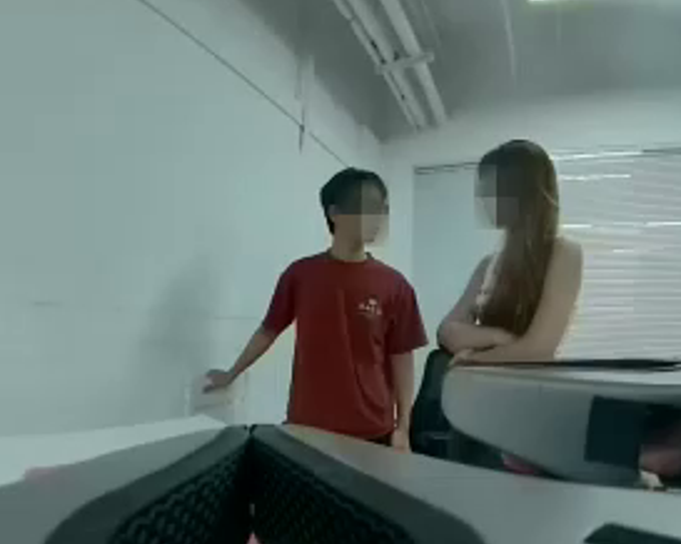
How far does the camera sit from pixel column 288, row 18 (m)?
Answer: 1.928 m.
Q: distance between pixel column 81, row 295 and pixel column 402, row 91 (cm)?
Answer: 251.8 cm.
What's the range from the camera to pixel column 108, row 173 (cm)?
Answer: 94.2 cm.
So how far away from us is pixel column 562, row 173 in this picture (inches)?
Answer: 113.9 in.
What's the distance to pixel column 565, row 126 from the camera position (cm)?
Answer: 290.0 cm.
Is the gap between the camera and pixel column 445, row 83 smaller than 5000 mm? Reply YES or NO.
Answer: YES.
